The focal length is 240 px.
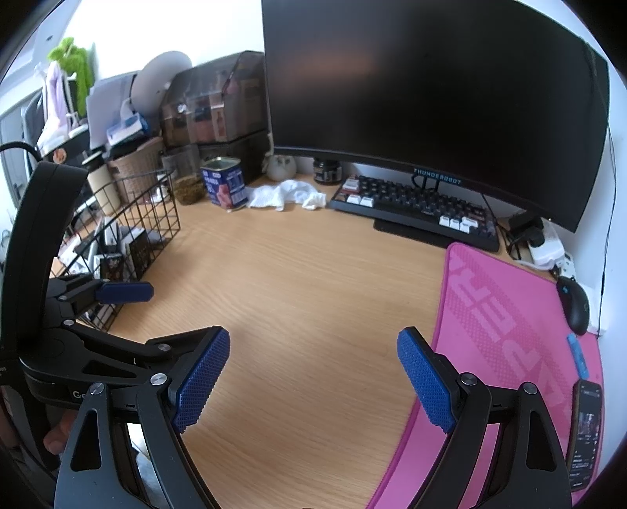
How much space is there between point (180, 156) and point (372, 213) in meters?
0.39

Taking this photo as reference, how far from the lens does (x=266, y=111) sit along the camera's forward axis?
0.49 m

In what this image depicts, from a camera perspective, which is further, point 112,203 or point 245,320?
point 112,203

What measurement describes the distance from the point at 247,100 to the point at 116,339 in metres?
0.52

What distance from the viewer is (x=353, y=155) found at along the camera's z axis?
0.34 meters

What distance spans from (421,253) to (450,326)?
0.430 ft

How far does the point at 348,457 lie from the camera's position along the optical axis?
0.15 m

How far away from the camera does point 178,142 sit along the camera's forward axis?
0.47 m

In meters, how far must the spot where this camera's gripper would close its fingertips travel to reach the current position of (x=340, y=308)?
0.14

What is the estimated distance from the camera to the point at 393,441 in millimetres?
154

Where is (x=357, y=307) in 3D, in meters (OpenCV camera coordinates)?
(0.050, 0.050, 0.266)

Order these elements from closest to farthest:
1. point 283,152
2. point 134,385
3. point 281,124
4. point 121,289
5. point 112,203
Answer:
1. point 134,385
2. point 121,289
3. point 281,124
4. point 283,152
5. point 112,203

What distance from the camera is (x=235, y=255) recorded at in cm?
34.0

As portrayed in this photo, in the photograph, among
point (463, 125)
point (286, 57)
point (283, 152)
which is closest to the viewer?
point (463, 125)

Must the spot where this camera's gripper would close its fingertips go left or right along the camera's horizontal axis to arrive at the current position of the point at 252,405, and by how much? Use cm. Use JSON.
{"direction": "left", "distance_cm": 5.4}

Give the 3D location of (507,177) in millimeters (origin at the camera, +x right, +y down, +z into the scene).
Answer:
(276, -123, 244)

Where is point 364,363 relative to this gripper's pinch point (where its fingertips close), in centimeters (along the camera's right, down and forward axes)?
(4.8, 6.0, 8.5)

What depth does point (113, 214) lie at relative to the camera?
492 mm

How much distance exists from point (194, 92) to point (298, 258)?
1.475ft

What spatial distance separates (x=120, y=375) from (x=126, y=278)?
26.9 cm

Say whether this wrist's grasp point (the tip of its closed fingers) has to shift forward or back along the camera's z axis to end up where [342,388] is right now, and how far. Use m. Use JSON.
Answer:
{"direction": "forward", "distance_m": 0.067}

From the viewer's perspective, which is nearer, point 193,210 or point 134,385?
point 134,385

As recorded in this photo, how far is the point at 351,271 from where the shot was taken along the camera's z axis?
1.009 ft

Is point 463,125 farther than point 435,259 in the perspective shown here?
No

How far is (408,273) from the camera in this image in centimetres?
30.2

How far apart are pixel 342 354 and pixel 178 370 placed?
17.5 centimetres

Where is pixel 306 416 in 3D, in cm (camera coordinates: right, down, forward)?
(-0.6, 13.1, 17.8)
